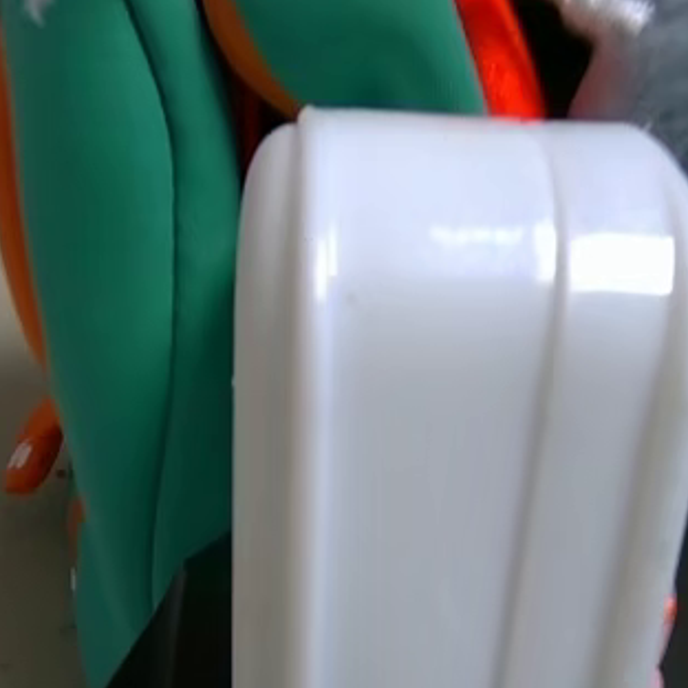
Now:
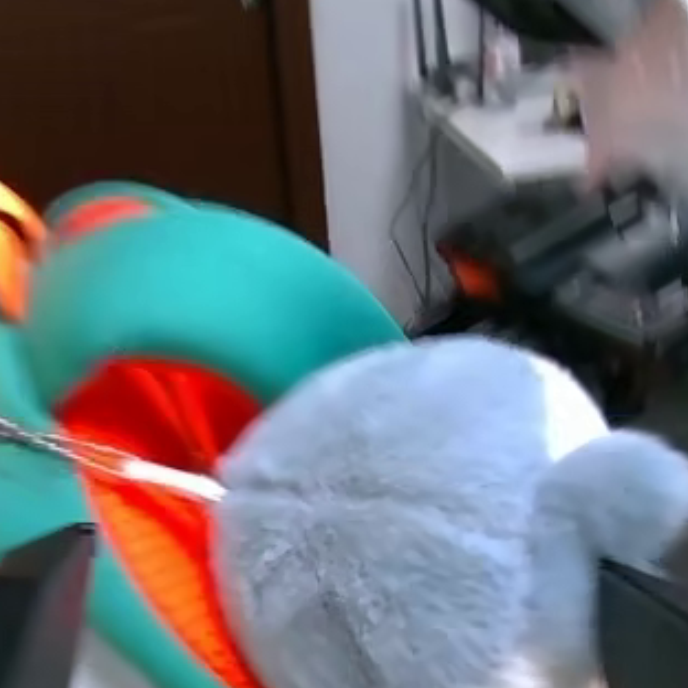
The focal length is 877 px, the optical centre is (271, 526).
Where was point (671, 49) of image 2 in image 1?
out of view
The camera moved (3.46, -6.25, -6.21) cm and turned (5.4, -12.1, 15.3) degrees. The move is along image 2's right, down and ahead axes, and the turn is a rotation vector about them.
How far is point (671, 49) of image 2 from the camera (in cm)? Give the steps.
Same point in image 1: out of view, so can't triangulate
Estimated depth ≈ 21.3 cm
